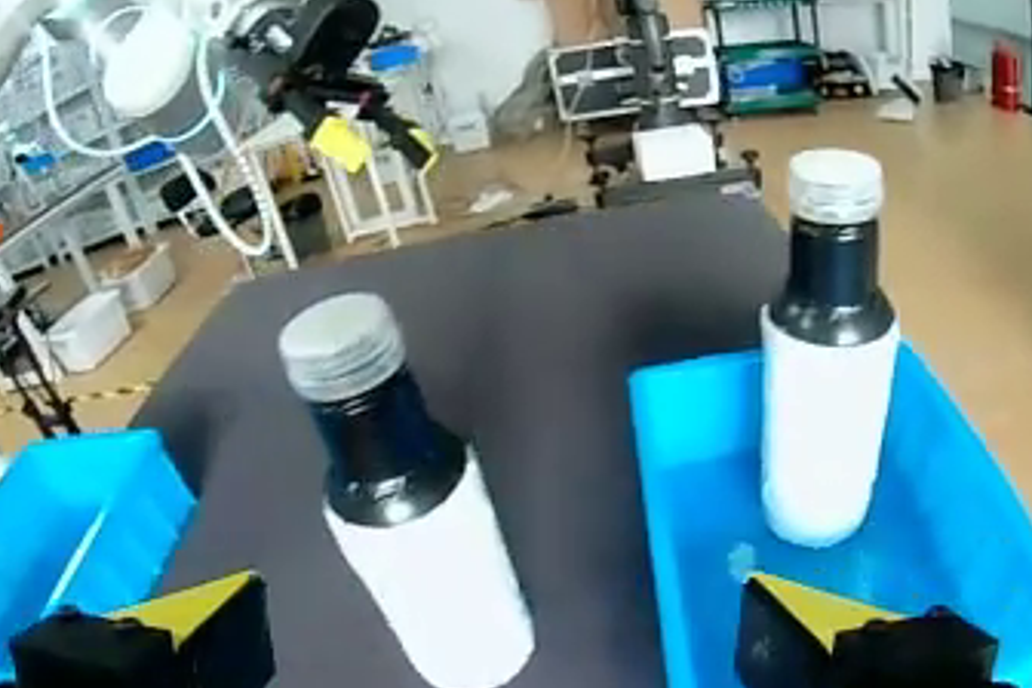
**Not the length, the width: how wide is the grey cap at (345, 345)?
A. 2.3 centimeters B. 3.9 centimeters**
B

